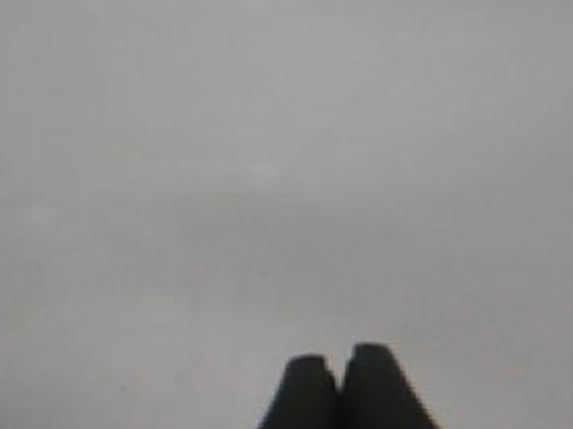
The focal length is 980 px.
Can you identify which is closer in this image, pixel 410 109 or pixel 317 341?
pixel 410 109

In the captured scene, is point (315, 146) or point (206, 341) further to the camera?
point (206, 341)

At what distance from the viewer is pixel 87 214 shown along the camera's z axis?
9.48 inches

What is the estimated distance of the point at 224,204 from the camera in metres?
0.223

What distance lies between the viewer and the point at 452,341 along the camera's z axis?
8.39 inches

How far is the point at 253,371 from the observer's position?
0.238 metres

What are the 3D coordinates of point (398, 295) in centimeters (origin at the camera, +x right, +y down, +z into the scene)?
(2.4, 1.7, 21.3)

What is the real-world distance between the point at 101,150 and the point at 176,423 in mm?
73

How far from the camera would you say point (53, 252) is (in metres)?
0.250

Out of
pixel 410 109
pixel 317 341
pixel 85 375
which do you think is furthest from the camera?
pixel 85 375

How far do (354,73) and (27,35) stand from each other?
8.1 centimetres

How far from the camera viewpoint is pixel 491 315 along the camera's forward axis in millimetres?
207

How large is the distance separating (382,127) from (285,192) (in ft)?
0.091

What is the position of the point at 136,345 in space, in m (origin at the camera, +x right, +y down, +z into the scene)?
(-0.037, 0.032, 0.250)

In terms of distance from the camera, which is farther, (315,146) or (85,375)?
(85,375)

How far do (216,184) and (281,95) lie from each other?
2.7cm

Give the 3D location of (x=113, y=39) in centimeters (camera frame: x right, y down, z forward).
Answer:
(-3.8, -3.9, 22.1)

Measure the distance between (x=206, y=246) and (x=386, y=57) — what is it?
0.211 ft

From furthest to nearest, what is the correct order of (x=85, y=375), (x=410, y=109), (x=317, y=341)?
(x=85, y=375), (x=317, y=341), (x=410, y=109)

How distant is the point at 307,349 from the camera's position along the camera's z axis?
0.751 ft

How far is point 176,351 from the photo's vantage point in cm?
24.5

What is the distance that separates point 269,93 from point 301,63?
0.010m

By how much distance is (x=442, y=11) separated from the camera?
18.8 cm
